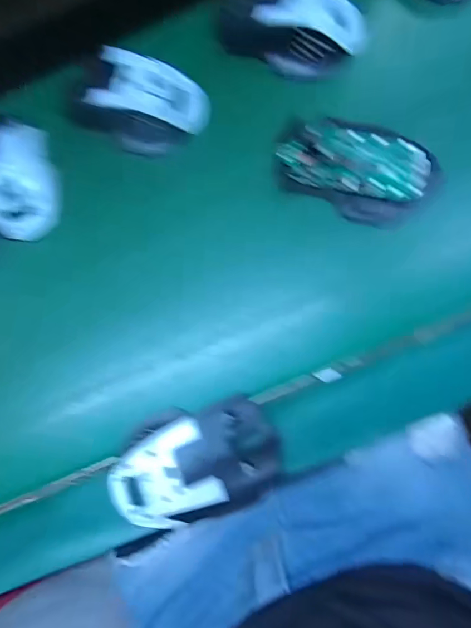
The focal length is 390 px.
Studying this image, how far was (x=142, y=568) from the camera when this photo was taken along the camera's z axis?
1.350ft

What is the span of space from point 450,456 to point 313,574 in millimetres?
163

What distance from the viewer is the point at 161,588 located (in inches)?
15.64

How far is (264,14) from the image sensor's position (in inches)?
11.55

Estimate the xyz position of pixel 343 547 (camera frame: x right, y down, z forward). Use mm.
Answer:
(95, 204, 343)

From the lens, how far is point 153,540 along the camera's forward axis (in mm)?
414

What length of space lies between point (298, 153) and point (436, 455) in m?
0.292

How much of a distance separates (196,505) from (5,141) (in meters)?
0.303

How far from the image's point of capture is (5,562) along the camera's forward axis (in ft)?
0.920

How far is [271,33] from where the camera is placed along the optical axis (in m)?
0.300

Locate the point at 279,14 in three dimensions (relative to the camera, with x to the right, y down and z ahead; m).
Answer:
(0.032, -0.222, 0.292)

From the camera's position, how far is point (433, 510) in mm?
352

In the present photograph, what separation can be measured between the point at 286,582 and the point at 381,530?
9.4 centimetres

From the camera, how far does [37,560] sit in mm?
275

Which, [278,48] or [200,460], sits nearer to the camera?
[200,460]

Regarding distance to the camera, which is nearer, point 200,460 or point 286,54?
point 200,460

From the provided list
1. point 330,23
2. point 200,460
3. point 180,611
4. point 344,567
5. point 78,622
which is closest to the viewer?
point 200,460

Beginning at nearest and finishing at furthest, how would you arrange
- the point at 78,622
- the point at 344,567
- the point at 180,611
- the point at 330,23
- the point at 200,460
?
the point at 200,460 < the point at 330,23 < the point at 344,567 < the point at 180,611 < the point at 78,622

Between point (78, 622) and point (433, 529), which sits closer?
point (433, 529)

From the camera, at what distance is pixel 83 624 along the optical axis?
529mm

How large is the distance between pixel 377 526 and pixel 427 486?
0.192 feet

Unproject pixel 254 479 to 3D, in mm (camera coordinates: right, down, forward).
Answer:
(12, 106, 251)

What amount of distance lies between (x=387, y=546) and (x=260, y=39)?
431 mm
